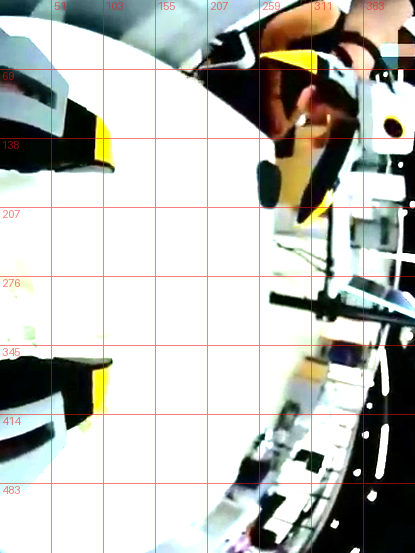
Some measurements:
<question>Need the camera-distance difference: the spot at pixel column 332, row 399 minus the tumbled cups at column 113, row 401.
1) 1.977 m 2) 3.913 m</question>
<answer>2) 3.913 m</answer>
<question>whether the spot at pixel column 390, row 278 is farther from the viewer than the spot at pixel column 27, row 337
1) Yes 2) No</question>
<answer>1) Yes</answer>
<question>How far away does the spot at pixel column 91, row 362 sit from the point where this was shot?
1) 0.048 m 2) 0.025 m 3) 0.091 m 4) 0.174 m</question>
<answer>3) 0.091 m</answer>
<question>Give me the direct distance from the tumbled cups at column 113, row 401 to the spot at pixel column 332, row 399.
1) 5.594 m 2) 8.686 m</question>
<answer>1) 5.594 m</answer>
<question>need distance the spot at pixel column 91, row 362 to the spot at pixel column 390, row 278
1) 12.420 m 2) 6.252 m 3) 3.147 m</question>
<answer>2) 6.252 m</answer>
